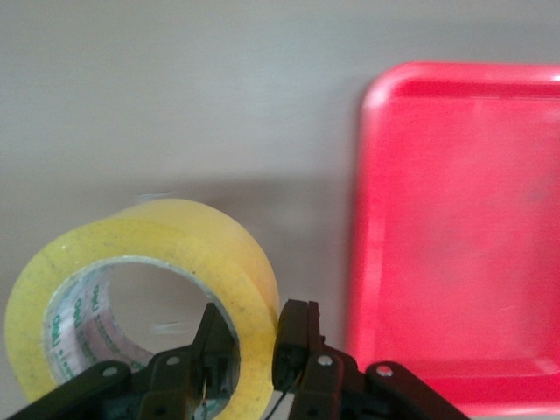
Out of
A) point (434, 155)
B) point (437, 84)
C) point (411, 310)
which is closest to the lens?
point (437, 84)

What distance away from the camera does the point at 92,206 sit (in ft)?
0.989

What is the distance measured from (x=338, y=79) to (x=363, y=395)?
25.3 cm

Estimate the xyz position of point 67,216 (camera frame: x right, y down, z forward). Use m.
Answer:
(-0.193, 0.005, 0.302)

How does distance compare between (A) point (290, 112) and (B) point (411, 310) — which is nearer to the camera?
(A) point (290, 112)

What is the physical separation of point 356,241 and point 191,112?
18.1 centimetres

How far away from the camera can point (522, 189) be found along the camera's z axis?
317 millimetres

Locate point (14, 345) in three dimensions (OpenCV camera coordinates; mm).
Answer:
(-103, 51, 129)

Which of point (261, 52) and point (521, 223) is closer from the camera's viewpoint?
point (261, 52)

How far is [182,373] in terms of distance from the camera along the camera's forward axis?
9.9 cm

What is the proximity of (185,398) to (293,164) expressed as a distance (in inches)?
9.24

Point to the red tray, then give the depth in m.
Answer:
(463,227), 0.323 m

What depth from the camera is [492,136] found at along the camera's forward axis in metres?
0.305

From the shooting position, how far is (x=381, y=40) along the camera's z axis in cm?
28.4

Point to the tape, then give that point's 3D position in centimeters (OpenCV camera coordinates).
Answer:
(167, 254), at (-4.1, 1.5, 12.1)

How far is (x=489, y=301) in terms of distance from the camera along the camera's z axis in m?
0.341

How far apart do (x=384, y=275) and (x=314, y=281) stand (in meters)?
0.068

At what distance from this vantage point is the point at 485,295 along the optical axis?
340 millimetres

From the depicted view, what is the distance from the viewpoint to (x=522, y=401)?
1.140ft
